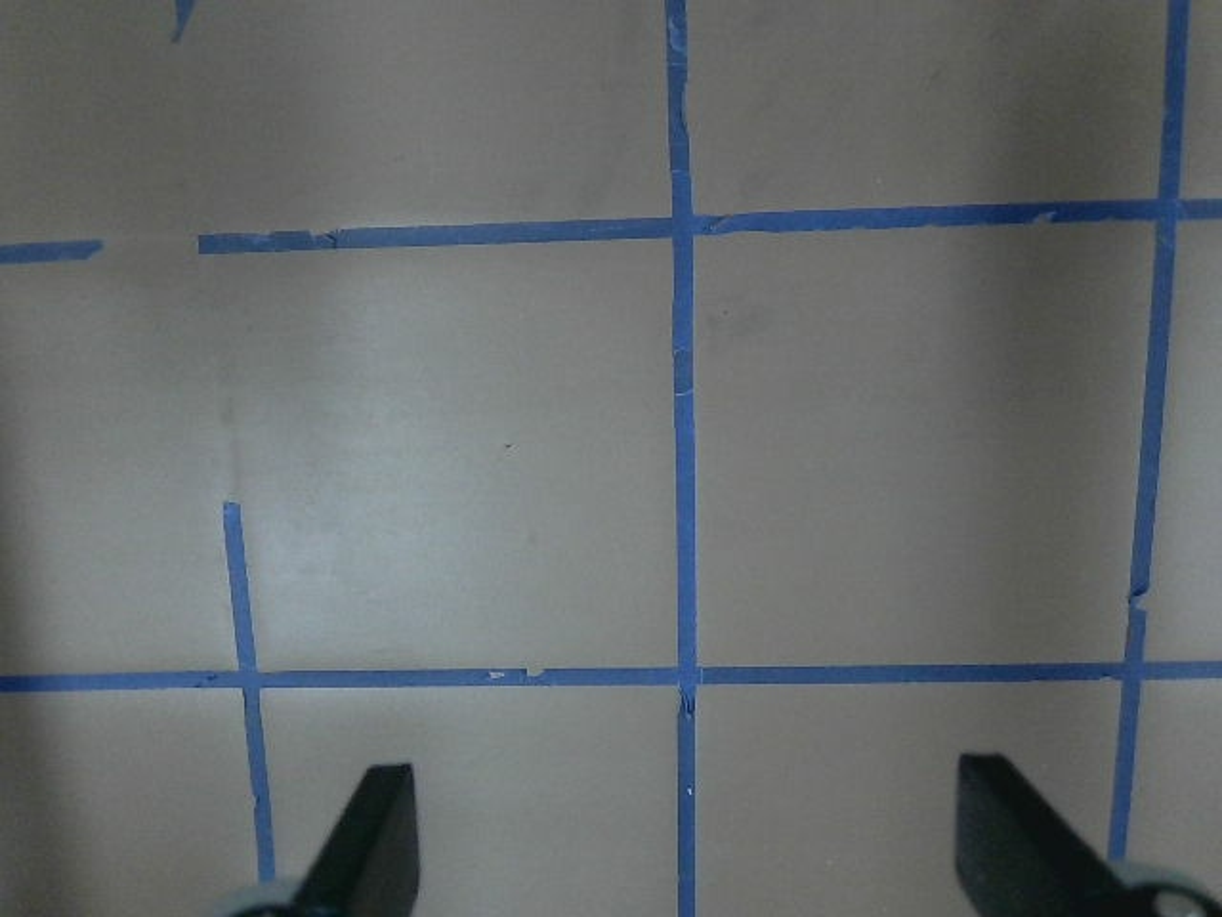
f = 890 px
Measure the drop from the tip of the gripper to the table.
The tips are 12.4 inches up.
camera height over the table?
It's 18.2 inches up.
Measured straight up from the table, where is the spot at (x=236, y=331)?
Its height is 0.0 inches.
